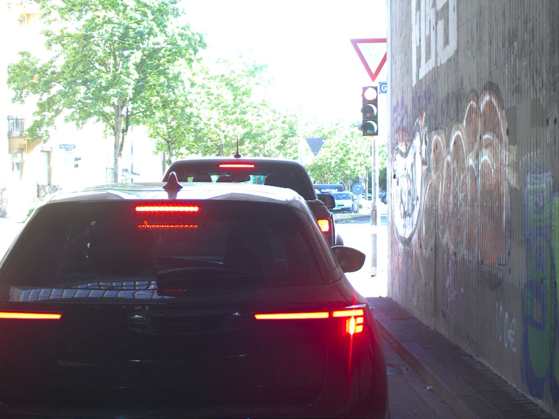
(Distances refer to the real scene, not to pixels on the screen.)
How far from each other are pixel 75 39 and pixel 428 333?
50920 millimetres

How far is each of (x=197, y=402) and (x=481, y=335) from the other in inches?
240

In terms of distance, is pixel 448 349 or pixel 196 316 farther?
pixel 448 349

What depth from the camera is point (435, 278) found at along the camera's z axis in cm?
1251

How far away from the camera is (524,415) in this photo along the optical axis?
7634 mm

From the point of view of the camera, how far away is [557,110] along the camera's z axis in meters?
7.38

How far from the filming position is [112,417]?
170 inches

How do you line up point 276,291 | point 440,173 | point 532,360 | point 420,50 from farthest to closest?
point 420,50
point 440,173
point 532,360
point 276,291

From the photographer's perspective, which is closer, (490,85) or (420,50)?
(490,85)

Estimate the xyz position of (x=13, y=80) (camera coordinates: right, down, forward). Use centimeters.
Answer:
(-1354, -653, 6099)

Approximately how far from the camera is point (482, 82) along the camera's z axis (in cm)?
997

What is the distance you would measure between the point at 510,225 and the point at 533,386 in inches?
51.2

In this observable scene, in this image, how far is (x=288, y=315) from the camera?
4.33m

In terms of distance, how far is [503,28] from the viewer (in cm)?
904

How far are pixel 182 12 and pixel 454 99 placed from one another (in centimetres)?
4499

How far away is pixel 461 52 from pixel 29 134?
5285cm

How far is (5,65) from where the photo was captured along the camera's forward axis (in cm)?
6041

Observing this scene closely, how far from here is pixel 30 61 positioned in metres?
55.8

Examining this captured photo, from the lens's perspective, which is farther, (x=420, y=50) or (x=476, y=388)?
(x=420, y=50)

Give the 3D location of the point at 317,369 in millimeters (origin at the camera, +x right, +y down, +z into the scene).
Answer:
(138, 586, 4401)

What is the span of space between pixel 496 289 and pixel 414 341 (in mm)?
2146

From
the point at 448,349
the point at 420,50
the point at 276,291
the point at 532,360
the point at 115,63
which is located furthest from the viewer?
the point at 115,63

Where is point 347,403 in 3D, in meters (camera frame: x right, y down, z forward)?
(0.25, 0.71, 4.42)
